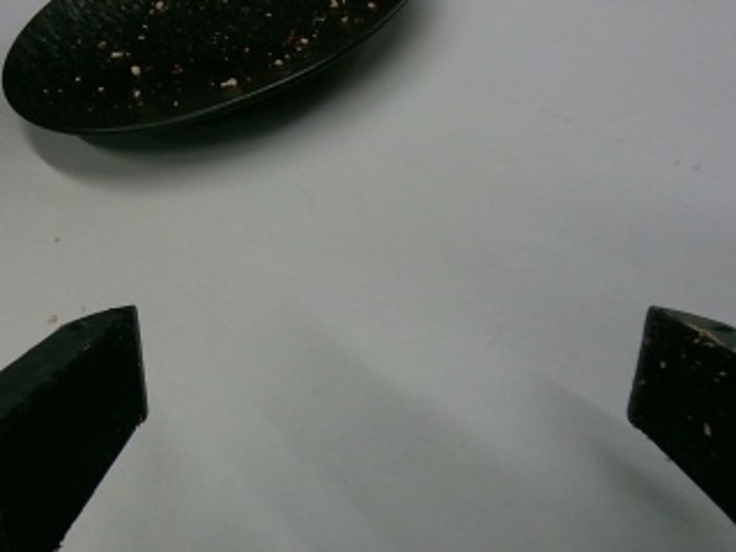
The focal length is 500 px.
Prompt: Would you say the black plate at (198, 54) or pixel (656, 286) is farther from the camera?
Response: black plate at (198, 54)

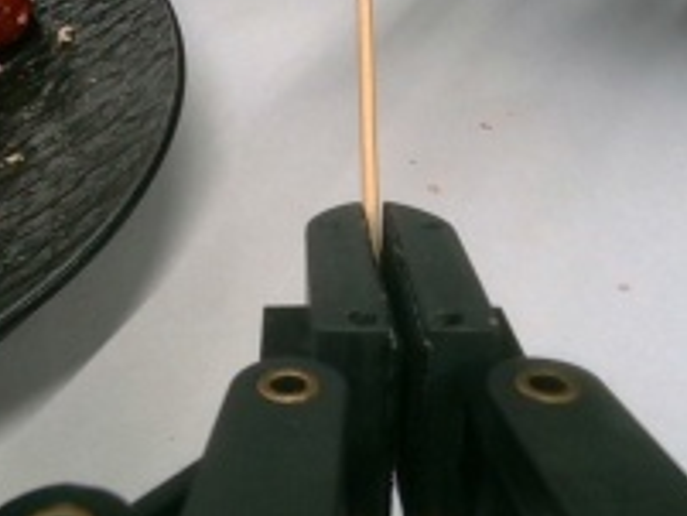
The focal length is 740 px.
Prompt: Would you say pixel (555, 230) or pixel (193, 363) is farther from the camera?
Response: pixel (555, 230)

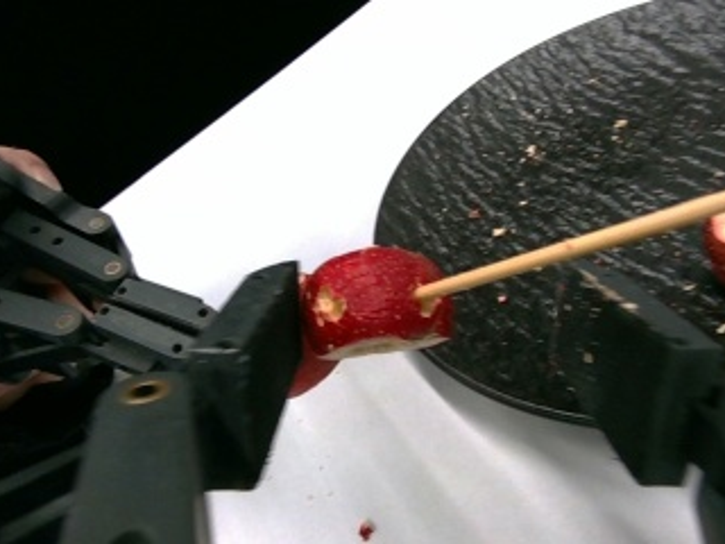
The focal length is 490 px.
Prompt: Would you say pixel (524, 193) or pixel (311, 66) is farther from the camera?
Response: pixel (311, 66)

